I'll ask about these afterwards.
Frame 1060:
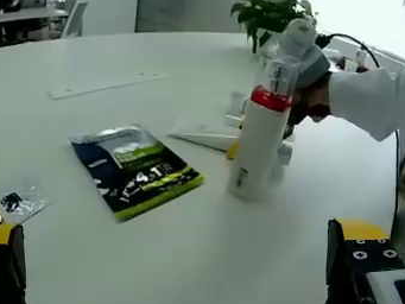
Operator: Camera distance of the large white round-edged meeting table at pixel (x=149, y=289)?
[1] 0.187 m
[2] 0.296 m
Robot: [1] 0.187 m
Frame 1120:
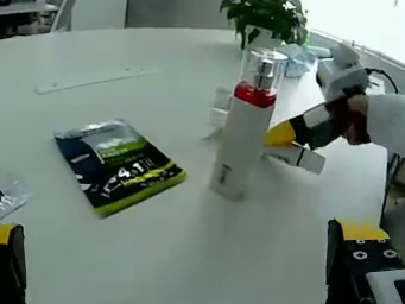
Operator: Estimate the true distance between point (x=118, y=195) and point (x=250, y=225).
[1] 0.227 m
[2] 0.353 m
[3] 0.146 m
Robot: [3] 0.146 m
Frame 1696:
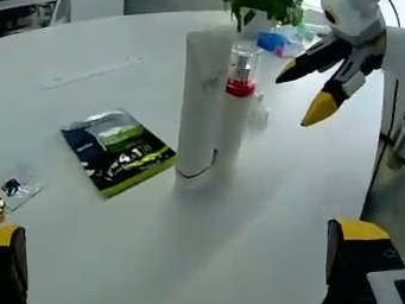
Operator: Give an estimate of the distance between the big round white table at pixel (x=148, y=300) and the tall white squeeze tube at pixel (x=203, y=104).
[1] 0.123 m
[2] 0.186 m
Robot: [2] 0.186 m
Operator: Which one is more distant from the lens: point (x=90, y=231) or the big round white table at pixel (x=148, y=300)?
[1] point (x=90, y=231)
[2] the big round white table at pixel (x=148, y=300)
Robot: [1] point (x=90, y=231)
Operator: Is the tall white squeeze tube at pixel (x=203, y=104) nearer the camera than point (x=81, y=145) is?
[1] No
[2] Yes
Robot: [2] Yes
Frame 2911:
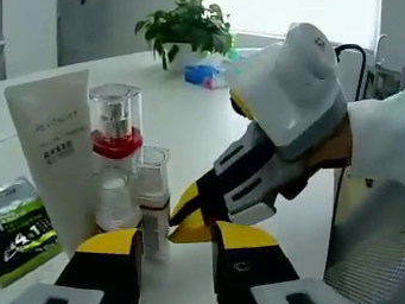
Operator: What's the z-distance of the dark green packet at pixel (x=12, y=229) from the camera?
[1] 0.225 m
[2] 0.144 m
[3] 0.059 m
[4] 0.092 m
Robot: [1] 0.225 m
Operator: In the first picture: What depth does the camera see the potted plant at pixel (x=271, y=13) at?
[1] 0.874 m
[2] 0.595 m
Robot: [1] 0.874 m
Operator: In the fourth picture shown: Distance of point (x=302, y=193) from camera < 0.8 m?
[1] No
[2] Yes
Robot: [2] Yes
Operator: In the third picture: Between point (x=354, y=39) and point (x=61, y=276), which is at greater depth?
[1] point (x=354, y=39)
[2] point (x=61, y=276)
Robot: [1] point (x=354, y=39)
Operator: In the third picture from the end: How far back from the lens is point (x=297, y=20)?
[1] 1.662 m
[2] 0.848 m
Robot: [2] 0.848 m
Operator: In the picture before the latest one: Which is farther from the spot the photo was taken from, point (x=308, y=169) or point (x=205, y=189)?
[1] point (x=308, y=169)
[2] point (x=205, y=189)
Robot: [1] point (x=308, y=169)
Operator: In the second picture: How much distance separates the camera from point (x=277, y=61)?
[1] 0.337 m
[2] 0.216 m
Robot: [2] 0.216 m
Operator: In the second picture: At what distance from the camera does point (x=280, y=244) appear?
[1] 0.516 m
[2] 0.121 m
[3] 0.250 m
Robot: [3] 0.250 m
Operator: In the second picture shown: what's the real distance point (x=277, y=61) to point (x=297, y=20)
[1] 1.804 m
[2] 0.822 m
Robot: [2] 0.822 m
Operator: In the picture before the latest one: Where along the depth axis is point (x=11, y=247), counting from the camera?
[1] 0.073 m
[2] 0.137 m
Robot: [1] 0.073 m
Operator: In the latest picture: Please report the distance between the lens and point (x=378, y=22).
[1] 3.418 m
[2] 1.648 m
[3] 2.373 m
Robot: [2] 1.648 m
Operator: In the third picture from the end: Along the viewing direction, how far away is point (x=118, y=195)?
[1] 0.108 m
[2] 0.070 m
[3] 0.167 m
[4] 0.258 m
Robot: [4] 0.258 m
